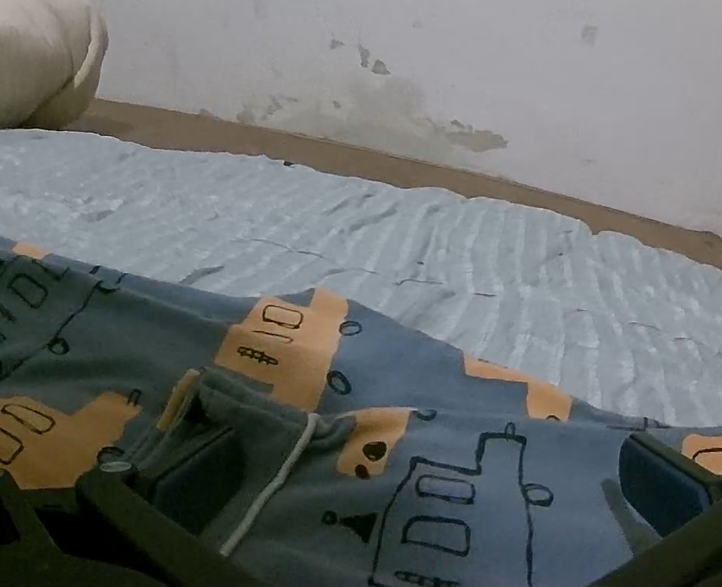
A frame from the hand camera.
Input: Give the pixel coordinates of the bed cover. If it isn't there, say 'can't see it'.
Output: (503, 260)
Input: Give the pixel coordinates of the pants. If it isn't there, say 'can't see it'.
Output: (112, 336)
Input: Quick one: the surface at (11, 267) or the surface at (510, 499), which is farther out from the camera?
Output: The surface at (11, 267).
